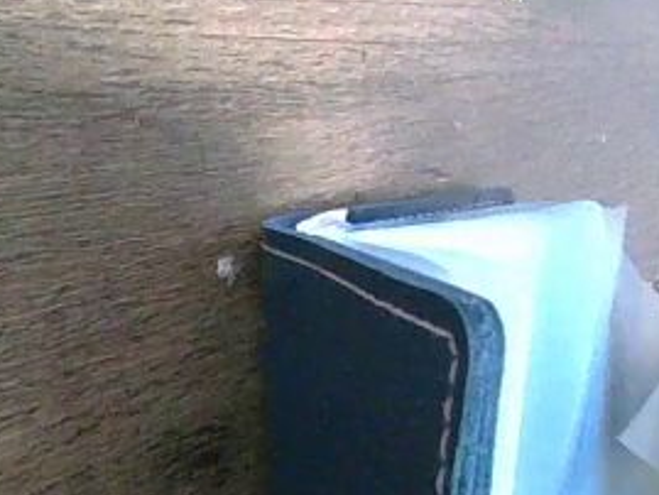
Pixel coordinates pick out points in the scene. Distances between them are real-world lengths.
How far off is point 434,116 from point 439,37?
0.049 feet

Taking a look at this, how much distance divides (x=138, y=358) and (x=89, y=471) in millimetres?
16

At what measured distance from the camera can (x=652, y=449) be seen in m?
0.159

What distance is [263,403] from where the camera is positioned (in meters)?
0.150

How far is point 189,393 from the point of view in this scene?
13.8 cm

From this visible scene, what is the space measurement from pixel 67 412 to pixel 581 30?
0.174 metres

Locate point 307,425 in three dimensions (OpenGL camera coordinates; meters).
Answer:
(-0.003, -0.025, -0.135)

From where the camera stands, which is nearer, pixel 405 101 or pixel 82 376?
pixel 82 376

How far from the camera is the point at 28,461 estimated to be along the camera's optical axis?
0.117 meters

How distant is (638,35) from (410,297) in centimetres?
20.1

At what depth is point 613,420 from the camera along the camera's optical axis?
158mm

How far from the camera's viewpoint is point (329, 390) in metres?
0.127

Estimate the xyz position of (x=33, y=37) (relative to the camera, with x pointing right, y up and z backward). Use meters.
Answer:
(-0.034, 0.024, -0.118)

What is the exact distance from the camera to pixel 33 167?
4.64 inches

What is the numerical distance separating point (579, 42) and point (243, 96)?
0.416 feet

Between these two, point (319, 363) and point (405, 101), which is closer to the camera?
point (319, 363)

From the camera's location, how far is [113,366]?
0.127 metres

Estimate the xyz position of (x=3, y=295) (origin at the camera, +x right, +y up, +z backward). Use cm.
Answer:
(-3.7, -0.6, -11.5)

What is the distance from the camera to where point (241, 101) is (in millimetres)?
146

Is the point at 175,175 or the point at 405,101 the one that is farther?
the point at 405,101

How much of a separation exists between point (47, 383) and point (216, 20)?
0.185 ft
